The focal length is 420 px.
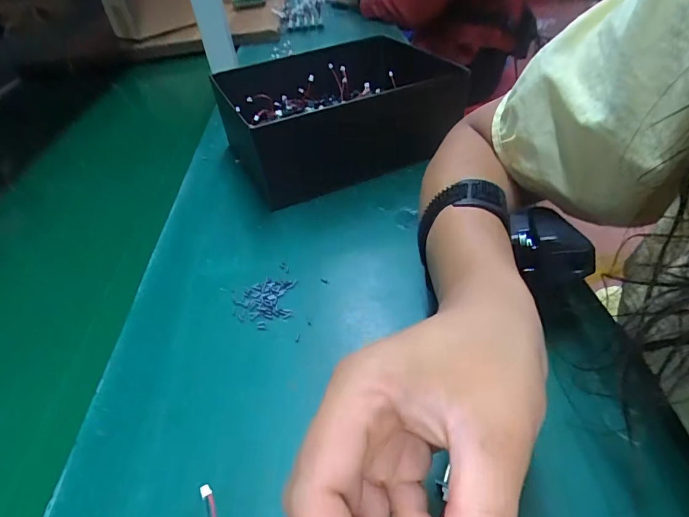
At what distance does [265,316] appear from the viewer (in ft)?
1.02

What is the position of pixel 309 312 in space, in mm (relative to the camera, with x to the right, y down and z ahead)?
(-26, 40, 307)

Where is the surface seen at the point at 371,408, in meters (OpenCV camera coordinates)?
(0.008, 0.047, 0.129)

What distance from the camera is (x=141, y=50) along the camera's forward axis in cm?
100.1

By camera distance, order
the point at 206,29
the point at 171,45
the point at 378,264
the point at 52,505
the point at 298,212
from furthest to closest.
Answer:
the point at 171,45
the point at 206,29
the point at 298,212
the point at 378,264
the point at 52,505

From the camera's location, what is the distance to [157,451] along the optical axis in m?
0.24

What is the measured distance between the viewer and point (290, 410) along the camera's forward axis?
0.833 feet

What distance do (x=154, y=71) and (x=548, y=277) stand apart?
1.11 metres

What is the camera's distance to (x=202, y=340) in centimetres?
30.1

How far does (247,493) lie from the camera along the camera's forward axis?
0.728 ft

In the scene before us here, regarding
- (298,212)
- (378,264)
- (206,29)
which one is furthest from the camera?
(206,29)

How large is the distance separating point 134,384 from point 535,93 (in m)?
0.32

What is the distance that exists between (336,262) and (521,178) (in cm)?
15.4

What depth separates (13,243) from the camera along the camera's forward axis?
2.979ft

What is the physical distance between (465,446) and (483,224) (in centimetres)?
13.2

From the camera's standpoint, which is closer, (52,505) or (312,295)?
(52,505)

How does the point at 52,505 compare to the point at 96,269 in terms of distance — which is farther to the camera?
the point at 96,269

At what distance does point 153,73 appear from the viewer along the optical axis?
3.462 feet

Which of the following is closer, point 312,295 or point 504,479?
point 504,479

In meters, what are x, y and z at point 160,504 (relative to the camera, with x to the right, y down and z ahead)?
(-0.097, 0.130, 0.220)

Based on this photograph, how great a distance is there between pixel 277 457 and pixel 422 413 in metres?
0.14

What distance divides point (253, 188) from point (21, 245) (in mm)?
774

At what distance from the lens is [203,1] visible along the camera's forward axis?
1.842 ft
